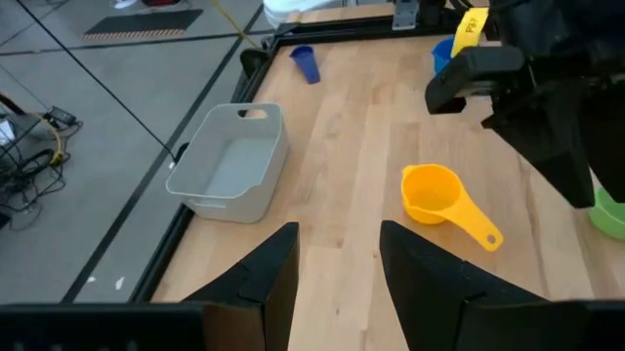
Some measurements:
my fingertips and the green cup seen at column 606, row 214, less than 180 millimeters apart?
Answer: No
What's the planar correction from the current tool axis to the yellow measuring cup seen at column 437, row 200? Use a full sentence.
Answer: The alignment correction needed for the yellow measuring cup seen at column 437, row 200 in the gripper's own frame is 15.4 centimeters to the right and 11.8 centimeters down.
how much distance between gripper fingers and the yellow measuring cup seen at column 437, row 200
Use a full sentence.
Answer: The yellow measuring cup seen at column 437, row 200 is located 35.4 centimeters from the end effector's fingertips.
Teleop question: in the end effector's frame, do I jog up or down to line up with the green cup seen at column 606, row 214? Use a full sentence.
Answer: To aim directly at the green cup seen at column 606, row 214, the end effector must shift, in its own frame, down.
